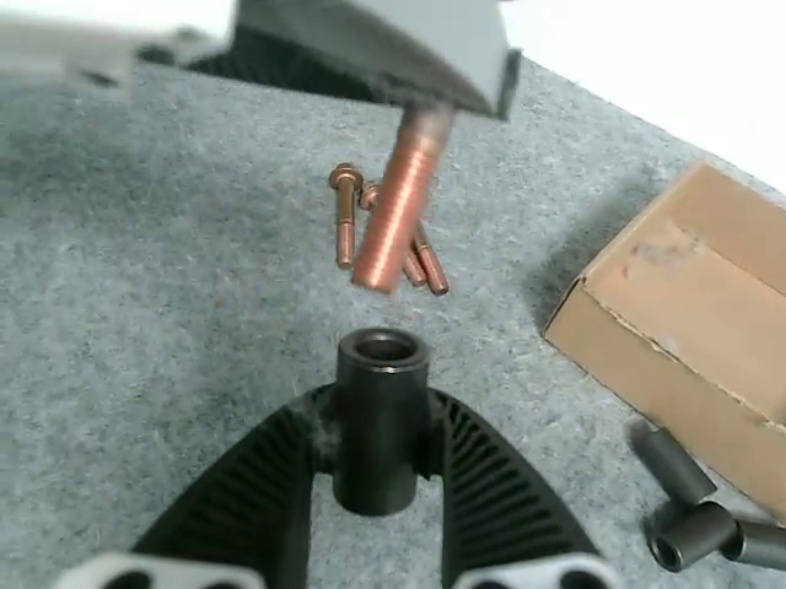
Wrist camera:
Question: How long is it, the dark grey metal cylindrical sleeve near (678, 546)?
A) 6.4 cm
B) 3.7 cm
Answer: B

